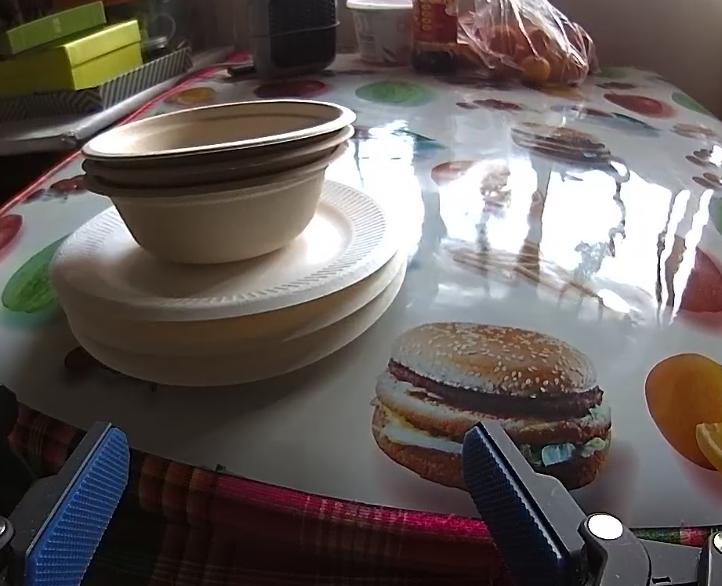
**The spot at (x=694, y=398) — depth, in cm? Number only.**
17.2

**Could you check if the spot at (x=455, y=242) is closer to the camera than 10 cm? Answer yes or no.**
No

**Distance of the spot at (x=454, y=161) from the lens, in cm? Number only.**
34.7

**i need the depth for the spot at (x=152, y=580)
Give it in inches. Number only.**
5.9

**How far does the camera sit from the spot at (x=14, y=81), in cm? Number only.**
55.1

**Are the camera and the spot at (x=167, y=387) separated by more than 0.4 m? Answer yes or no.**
No

